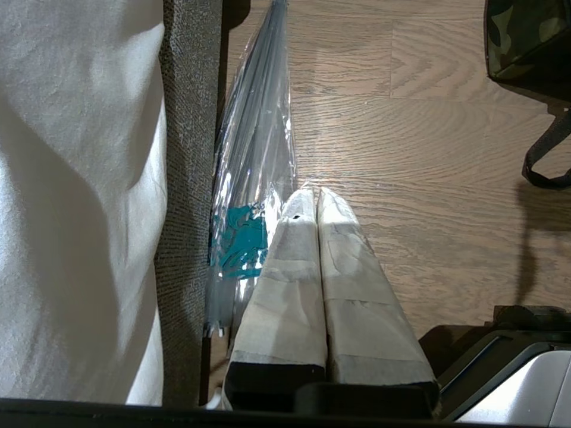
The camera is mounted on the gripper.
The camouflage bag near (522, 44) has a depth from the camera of 54.2 cm.
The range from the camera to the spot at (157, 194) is 25.9 cm.
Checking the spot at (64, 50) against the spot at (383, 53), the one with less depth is the spot at (64, 50).
